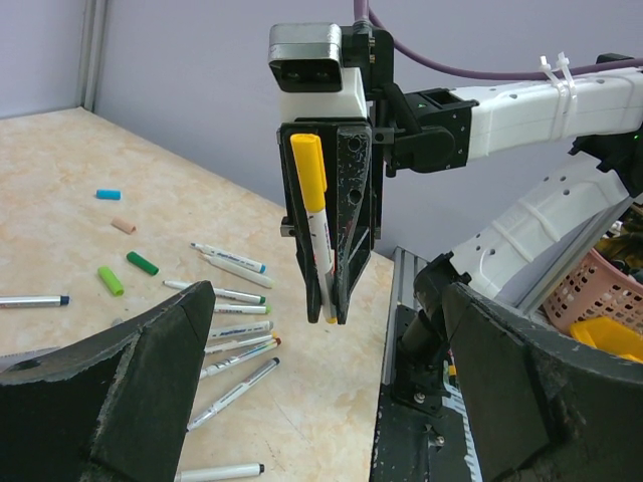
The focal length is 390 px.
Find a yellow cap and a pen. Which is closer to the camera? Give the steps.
Yellow cap: at (306, 145), depth ≈ 17.9 cm
Pen: at (271, 364), depth ≈ 44.0 cm
Depths: 17.9 < 44.0
Answer: yellow cap
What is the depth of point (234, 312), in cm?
49.1
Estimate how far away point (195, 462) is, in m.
0.330
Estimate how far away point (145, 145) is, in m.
0.765
